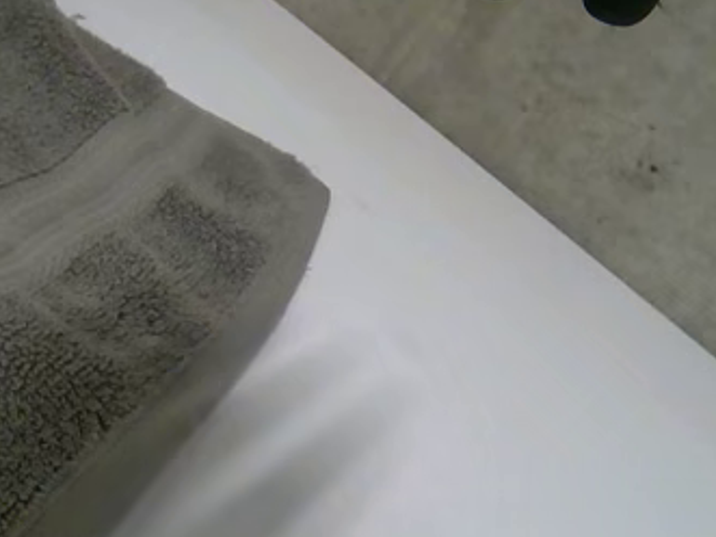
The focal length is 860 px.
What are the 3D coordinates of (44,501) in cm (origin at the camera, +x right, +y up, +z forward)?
(-7.5, -5.6, 19.7)

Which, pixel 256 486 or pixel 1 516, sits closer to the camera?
pixel 1 516

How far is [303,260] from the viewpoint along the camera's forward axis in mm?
376

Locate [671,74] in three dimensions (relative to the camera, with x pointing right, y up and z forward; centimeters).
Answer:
(21.9, 13.7, 64.4)

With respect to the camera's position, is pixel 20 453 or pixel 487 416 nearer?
pixel 20 453

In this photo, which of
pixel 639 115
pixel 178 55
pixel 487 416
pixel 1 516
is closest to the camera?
pixel 1 516

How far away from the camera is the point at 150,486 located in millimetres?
223

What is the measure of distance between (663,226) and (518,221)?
4.43 inches

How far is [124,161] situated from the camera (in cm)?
34.2

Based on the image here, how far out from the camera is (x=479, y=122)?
704mm

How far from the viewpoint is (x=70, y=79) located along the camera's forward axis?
359 mm

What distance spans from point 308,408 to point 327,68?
1.385ft

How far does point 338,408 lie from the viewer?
30.5 cm

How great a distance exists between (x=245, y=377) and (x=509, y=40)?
1.561 ft

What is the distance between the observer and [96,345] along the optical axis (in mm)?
250

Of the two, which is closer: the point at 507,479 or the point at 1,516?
the point at 1,516

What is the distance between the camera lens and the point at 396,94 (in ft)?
2.383

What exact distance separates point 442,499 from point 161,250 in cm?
13.4

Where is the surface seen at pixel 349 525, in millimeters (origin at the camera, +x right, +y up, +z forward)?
(-3, -78, 261)

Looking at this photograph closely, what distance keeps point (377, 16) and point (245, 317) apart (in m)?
0.470

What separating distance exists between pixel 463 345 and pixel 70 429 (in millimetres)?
227

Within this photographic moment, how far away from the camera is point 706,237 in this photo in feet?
2.149

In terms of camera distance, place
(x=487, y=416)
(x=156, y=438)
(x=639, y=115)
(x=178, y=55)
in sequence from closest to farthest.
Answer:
(x=156, y=438)
(x=487, y=416)
(x=178, y=55)
(x=639, y=115)
